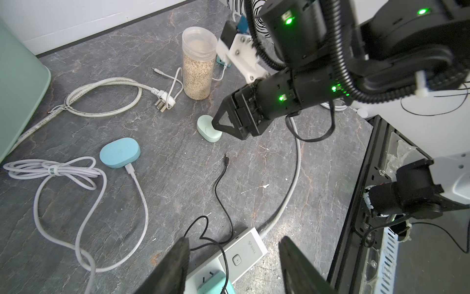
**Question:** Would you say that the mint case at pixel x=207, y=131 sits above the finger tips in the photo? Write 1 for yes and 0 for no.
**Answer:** 1.

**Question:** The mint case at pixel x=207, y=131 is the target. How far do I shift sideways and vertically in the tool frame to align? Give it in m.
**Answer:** Left 0.056 metres, down 0.042 metres.

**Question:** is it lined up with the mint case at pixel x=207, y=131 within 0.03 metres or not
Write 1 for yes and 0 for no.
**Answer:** 0

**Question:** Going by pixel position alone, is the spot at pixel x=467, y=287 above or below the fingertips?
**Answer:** Below.

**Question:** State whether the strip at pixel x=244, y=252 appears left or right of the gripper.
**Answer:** Right.

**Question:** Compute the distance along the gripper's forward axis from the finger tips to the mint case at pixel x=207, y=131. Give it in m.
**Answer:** 0.270 metres.

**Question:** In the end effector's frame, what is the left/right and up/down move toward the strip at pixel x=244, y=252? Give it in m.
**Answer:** Right 0.017 metres, down 0.173 metres.

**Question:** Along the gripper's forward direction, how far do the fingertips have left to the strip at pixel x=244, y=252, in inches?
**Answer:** 4.1 inches.

